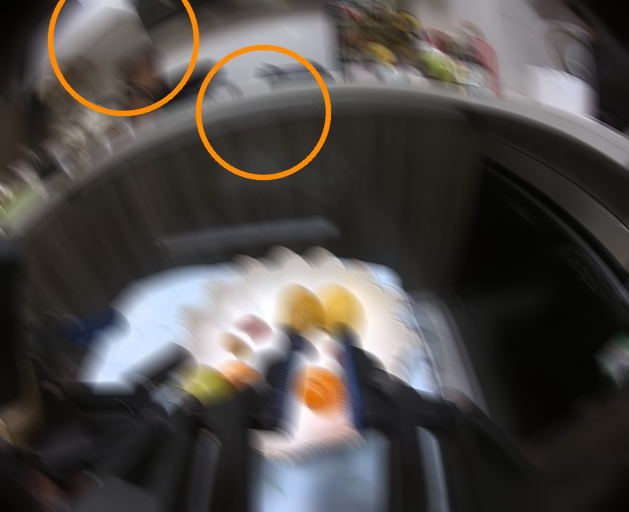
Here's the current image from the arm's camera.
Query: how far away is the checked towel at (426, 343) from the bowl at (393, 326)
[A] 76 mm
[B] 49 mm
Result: A
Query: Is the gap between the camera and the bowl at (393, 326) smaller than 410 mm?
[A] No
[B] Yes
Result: B
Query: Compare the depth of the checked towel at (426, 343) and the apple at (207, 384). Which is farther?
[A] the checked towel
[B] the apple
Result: A
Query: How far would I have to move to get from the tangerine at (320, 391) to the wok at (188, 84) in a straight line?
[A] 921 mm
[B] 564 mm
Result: A
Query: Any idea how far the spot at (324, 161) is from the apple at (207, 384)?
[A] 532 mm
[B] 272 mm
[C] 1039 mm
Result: A
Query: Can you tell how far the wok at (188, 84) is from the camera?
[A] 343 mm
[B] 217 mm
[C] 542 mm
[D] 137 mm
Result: C
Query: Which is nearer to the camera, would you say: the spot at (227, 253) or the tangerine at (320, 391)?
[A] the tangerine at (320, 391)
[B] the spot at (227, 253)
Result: A
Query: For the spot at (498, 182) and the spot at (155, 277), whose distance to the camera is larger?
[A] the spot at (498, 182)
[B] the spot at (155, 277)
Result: B
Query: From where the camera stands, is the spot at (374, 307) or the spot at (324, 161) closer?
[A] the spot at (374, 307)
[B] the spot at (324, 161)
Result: A
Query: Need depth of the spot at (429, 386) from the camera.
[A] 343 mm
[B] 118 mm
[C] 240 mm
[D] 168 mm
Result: C
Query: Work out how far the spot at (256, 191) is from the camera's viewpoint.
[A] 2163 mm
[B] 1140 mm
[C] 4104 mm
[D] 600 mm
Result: D
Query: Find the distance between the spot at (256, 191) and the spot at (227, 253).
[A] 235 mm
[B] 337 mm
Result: A
